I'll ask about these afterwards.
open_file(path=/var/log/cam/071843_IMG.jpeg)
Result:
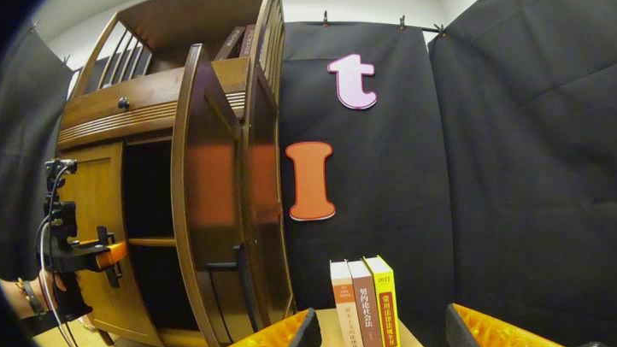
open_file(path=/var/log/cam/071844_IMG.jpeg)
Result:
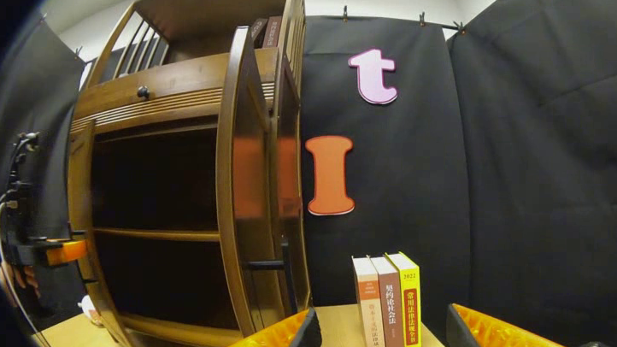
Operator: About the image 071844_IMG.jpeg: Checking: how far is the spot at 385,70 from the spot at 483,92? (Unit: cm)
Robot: 43.2 centimetres
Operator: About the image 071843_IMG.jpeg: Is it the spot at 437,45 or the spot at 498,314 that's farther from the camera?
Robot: the spot at 437,45
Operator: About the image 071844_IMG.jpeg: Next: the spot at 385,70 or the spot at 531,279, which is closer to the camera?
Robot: the spot at 531,279
